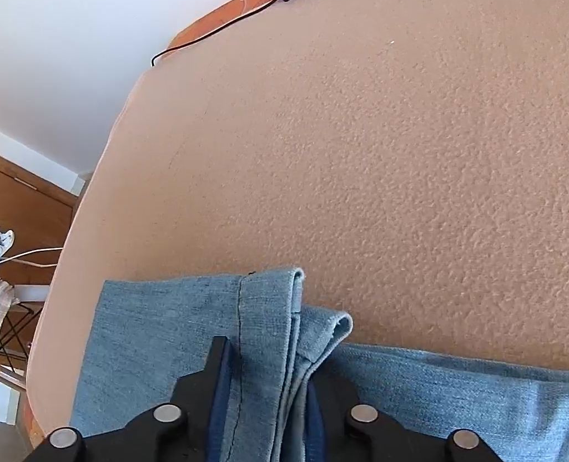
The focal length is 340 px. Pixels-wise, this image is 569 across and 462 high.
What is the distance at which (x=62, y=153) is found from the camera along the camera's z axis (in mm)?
1152

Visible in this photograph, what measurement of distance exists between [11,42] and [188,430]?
0.872 m

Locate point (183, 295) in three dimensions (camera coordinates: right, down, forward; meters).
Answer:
(-0.046, 0.029, 0.150)

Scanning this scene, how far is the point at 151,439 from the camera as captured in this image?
62 millimetres

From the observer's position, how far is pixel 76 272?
0.293 meters

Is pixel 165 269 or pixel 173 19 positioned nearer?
pixel 165 269

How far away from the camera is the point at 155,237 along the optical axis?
0.225 m

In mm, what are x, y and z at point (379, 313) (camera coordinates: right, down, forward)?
(35, 30, 122)

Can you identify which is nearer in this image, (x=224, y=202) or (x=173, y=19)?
(x=224, y=202)

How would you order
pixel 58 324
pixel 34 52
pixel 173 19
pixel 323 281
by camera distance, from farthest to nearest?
pixel 34 52, pixel 173 19, pixel 58 324, pixel 323 281

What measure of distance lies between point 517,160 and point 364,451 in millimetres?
120

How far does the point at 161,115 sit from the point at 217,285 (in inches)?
9.79

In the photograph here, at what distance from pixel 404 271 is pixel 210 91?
0.236 meters

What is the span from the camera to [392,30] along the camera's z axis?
188mm

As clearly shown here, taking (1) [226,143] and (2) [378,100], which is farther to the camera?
(1) [226,143]

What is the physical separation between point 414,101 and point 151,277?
18.7 cm

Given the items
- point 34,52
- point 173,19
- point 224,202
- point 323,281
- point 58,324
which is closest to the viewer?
point 323,281

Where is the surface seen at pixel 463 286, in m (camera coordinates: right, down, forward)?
(0.063, 0.018, 0.108)

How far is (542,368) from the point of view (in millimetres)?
80

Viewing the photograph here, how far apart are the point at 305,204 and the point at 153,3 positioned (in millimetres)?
460

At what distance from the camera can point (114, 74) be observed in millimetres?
587

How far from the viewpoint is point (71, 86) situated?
657 millimetres

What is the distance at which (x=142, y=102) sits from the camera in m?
0.381
